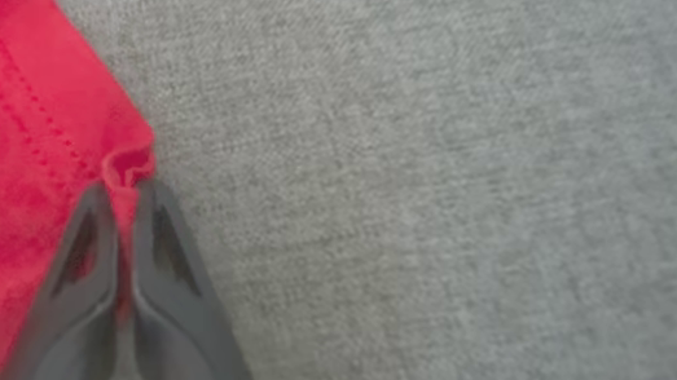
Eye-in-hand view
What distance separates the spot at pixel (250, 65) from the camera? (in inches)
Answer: approx. 3.5 inches
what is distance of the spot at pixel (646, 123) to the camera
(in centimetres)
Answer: approx. 10.1 centimetres
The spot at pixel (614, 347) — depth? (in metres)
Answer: approx. 0.091 metres
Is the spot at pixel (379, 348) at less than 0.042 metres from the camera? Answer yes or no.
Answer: no
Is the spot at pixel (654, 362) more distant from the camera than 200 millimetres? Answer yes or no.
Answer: no
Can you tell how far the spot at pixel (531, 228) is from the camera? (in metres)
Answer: approx. 0.092 metres
